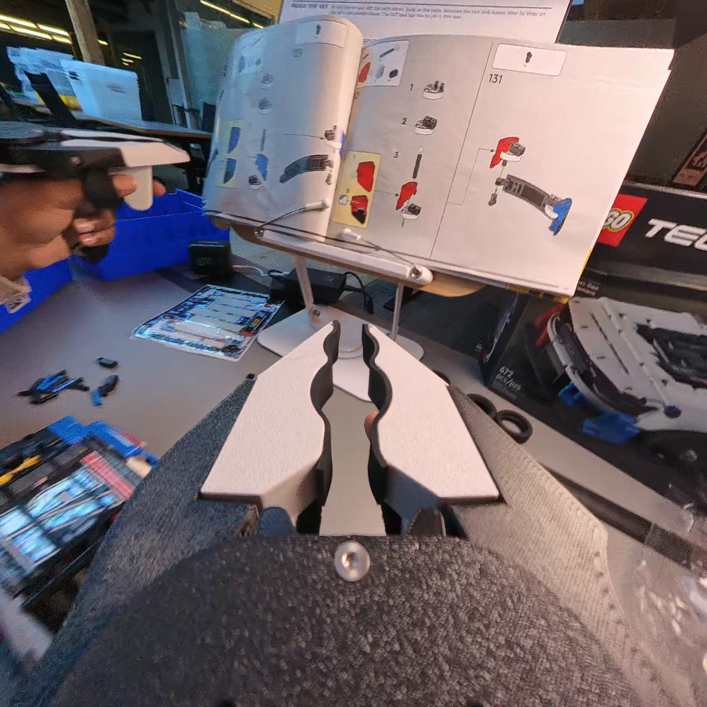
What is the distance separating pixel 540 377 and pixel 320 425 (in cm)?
36.4

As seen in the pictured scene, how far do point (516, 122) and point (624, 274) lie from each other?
0.17m

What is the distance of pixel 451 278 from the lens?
0.31 meters

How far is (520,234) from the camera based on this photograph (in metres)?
0.28

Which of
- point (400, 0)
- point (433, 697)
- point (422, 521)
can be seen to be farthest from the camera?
point (400, 0)

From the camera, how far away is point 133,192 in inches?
11.55

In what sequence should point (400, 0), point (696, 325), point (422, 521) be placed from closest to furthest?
point (422, 521), point (696, 325), point (400, 0)

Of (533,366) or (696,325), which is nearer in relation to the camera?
(696,325)

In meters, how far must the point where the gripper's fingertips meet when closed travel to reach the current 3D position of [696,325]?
0.30

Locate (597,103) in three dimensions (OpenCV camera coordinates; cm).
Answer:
(20.0, -20.5, 24.3)

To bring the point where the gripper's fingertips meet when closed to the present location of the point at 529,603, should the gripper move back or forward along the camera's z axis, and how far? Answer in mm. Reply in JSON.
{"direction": "back", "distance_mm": 108}

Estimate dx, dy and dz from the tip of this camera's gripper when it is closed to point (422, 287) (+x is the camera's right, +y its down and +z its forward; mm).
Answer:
(74, -56, 164)

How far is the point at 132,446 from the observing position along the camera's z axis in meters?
0.24

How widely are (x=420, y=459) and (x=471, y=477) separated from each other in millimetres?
12

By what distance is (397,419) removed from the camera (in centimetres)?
8.2

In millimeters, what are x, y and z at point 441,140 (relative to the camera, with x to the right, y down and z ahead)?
(82, -200, 278)

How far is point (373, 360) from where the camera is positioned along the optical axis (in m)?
0.11

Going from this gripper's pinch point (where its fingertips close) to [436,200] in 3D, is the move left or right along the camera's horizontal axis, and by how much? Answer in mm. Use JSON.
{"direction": "right", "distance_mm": 81}

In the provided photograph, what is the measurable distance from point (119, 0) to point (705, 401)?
813.9 cm

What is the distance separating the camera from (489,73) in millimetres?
257

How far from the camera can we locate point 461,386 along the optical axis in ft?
1.38

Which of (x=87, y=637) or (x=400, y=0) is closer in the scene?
(x=87, y=637)

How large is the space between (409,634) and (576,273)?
12.34 inches

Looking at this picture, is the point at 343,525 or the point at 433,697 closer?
the point at 433,697

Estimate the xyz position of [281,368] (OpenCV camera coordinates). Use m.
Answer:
(-0.025, 0.005, 0.101)

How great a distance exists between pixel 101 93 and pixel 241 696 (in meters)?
4.93

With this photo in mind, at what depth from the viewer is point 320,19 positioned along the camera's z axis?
0.895ft
